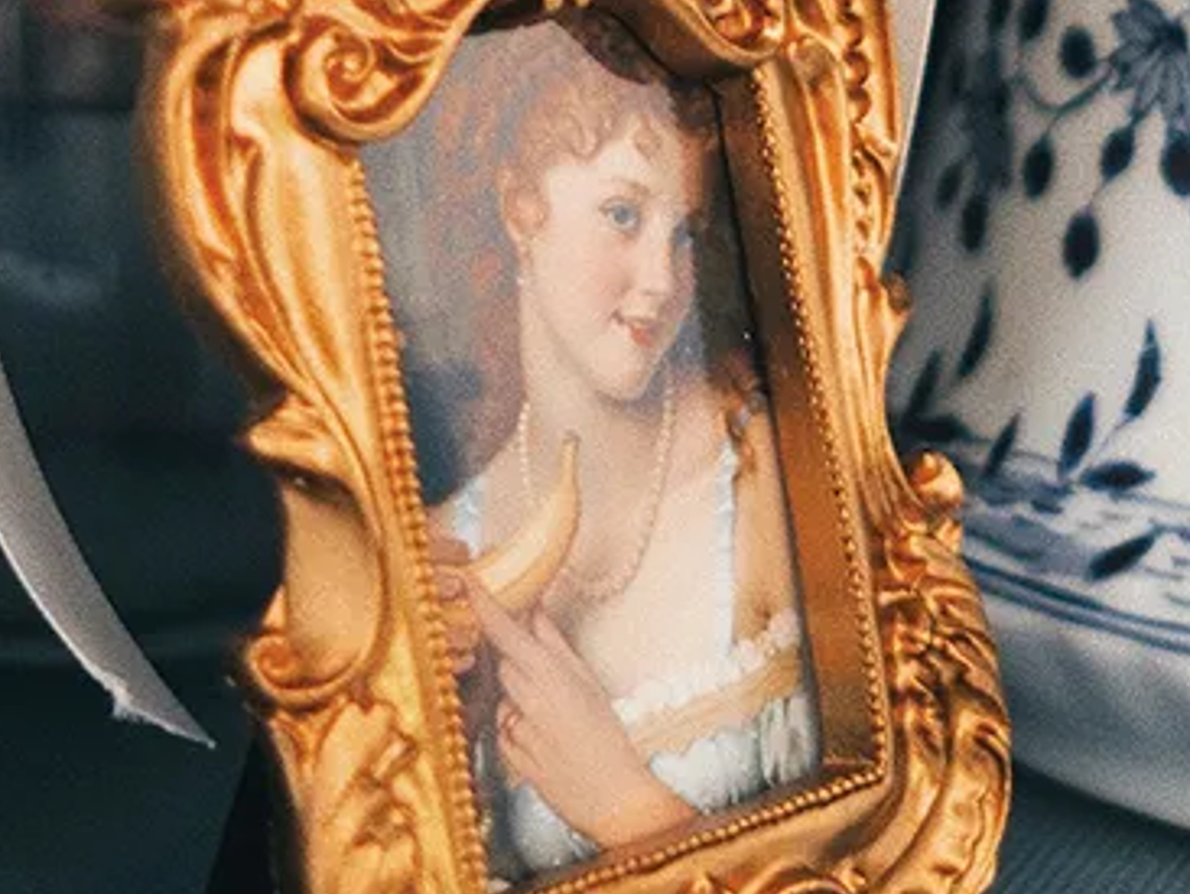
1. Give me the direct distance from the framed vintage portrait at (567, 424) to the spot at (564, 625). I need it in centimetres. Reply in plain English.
Between the framed vintage portrait at (567, 424) and the spot at (564, 625), the distance is 2cm.
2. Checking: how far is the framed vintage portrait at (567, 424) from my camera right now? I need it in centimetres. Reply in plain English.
The framed vintage portrait at (567, 424) appears at a camera distance of 48cm.
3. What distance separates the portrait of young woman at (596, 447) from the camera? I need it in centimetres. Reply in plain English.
The portrait of young woman at (596, 447) has a depth from the camera of 48cm.
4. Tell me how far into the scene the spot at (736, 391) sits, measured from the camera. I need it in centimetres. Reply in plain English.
From where the picture was taken, the spot at (736, 391) is about 50cm away.
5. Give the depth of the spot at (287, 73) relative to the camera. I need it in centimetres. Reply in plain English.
Along the camera's viewing axis, the spot at (287, 73) is 46cm out.
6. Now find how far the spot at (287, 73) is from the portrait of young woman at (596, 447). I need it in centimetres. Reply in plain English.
The distance from the portrait of young woman at (596, 447) to the spot at (287, 73) is 5cm.
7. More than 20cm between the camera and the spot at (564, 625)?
Yes
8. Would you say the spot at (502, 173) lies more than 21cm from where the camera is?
Yes
